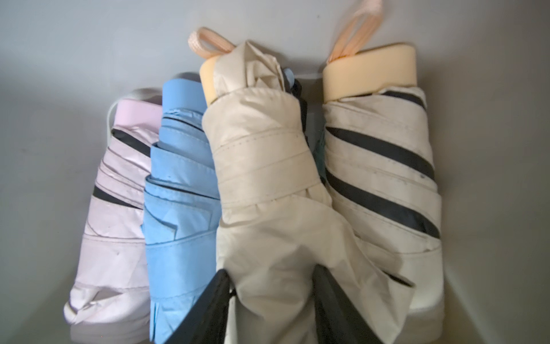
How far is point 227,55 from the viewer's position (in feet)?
0.343

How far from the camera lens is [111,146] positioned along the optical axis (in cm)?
13.9

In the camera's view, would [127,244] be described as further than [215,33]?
Yes

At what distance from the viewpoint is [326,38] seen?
110mm

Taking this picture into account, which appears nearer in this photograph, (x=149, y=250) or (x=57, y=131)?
(x=149, y=250)

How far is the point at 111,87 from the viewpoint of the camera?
15.5cm

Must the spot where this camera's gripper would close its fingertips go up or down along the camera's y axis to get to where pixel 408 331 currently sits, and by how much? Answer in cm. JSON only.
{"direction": "down", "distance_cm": 3.2}

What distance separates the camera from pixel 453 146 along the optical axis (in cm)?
10.8

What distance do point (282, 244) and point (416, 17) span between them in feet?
0.397

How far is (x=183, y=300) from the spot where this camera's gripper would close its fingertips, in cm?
5.4

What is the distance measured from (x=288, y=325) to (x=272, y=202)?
46 millimetres

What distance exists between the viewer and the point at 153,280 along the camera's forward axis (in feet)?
0.372

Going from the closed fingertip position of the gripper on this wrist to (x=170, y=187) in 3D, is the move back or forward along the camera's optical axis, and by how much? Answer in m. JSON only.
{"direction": "forward", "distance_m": 0.020}

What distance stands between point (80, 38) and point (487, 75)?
204mm

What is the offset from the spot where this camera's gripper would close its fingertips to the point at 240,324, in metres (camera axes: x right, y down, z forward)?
(-0.013, 0.009, -0.015)

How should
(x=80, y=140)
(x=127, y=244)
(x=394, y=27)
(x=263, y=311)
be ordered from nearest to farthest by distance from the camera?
1. (x=263, y=311)
2. (x=394, y=27)
3. (x=127, y=244)
4. (x=80, y=140)

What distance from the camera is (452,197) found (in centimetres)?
10.9

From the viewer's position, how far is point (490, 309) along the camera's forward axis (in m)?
0.089

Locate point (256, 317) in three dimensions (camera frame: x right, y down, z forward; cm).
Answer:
(-0.6, 5.5, 7.7)

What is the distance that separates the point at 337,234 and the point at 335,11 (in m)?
0.098

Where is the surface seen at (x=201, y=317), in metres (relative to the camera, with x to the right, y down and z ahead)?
(-0.024, 0.046, 0.064)

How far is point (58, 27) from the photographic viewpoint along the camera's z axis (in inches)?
3.84

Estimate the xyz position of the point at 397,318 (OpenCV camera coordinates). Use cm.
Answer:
(5.7, 6.3, 8.8)

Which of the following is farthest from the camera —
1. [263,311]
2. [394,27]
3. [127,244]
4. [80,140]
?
[80,140]

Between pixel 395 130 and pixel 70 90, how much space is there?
0.734ft

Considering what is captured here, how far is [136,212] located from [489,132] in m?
0.202

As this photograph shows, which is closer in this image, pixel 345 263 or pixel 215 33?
pixel 345 263
